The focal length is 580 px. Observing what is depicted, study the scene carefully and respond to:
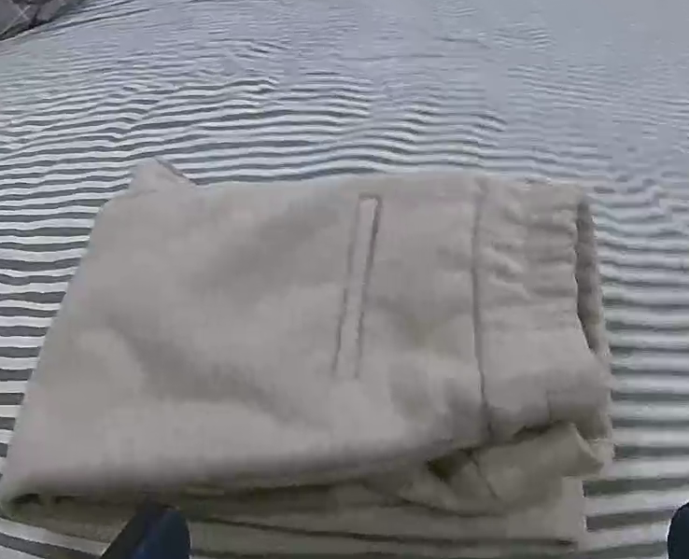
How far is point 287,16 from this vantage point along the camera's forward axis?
0.79 metres

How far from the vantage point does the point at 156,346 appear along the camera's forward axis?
27.5 cm

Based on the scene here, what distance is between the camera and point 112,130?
1.820 feet

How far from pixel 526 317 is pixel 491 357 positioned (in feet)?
0.09

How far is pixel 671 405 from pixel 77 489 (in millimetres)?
317

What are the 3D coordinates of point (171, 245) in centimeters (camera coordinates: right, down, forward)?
(-9.8, -2.0, 31.6)

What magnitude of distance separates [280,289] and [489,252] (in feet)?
0.33

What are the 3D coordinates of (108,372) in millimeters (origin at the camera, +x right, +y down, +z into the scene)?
(-121, 44, 273)

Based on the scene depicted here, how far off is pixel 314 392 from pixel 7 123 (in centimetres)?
60.7

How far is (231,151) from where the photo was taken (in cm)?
49.5

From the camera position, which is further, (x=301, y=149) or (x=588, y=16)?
(x=588, y=16)

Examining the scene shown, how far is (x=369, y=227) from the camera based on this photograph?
29.2cm

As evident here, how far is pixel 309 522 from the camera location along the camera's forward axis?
248 millimetres

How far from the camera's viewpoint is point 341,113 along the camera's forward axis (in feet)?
1.75

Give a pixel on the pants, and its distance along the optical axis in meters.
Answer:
(322,351), 0.253 meters

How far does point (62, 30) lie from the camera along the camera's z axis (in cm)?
90.1

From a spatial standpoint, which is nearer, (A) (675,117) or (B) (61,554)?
(B) (61,554)

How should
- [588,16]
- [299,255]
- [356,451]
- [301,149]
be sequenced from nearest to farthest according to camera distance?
[356,451]
[299,255]
[301,149]
[588,16]
